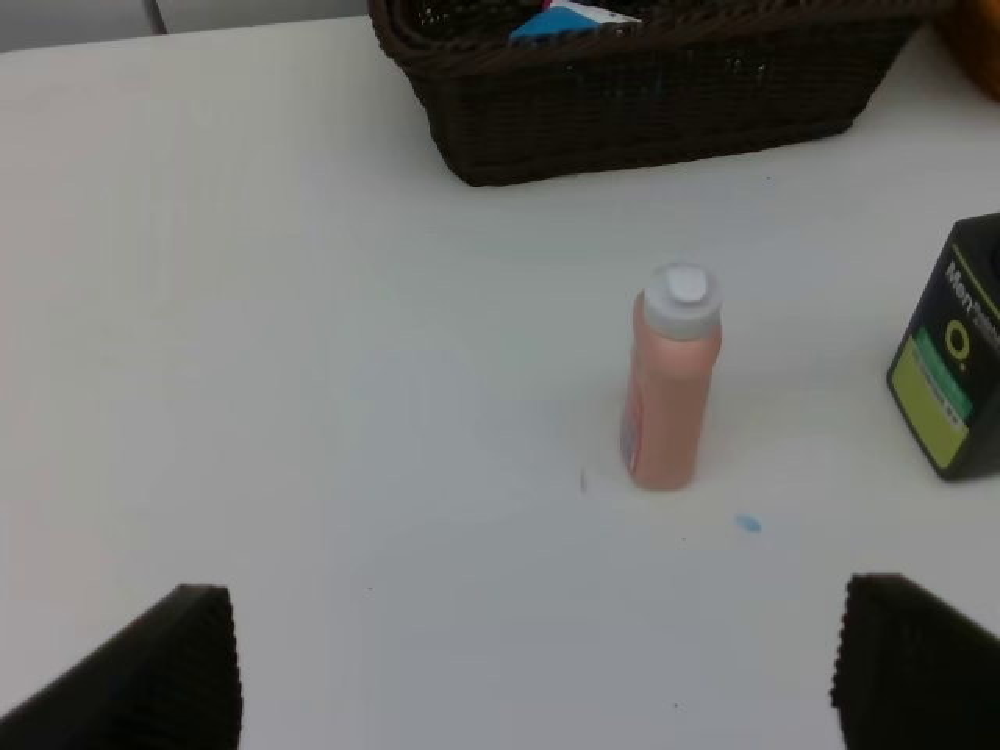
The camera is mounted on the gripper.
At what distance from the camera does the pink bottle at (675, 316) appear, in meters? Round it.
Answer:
The pink bottle at (675, 316) sits about 0.34 m away.
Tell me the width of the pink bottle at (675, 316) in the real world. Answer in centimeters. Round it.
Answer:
My estimate is 3 cm.
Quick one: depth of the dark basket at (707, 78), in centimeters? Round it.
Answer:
Roughly 50 cm.
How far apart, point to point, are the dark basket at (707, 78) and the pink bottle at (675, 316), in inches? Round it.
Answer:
Best guess: 8 in.
